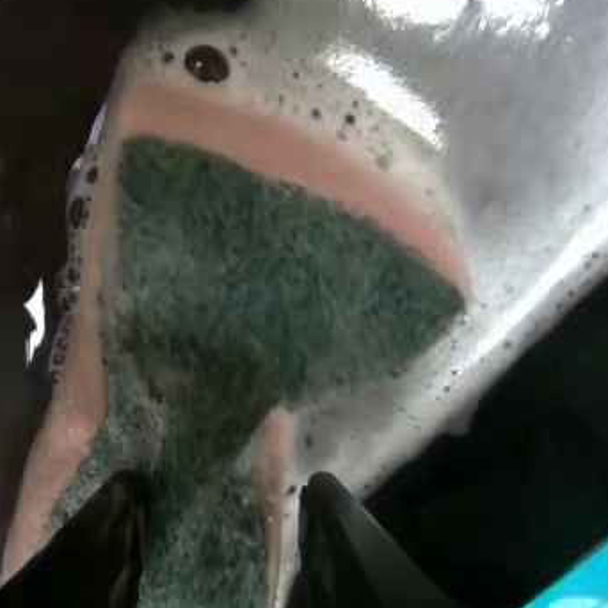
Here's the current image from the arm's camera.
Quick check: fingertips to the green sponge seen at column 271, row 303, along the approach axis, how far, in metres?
0.018 metres.
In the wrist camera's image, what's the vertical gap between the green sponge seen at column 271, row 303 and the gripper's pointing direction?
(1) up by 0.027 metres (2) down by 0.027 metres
1
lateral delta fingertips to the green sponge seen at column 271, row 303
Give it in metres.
Right by 0.009 metres.
